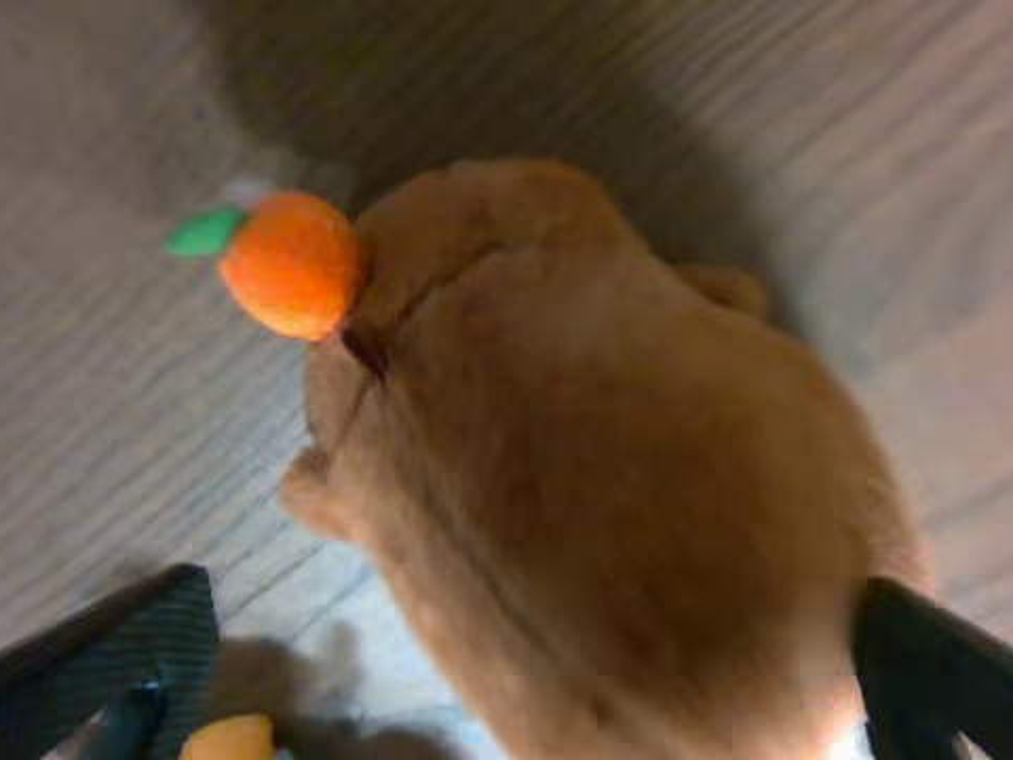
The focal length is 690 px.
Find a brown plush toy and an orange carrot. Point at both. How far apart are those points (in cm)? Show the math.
Brown plush toy: pixel (594, 465), depth ≈ 8.6 cm
Orange carrot: pixel (292, 262), depth ≈ 9.2 cm
Gap across the image ≈ 4.8 cm
Depth gap = 9.2 - 8.6 = 0.6 cm
Total distance = sqrt(gap across the image^2 + depth gap^2) = sqrt(4.8^2 + 0.6^2) = 4.8 cm
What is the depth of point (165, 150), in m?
0.129
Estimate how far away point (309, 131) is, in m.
0.130
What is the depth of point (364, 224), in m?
0.103
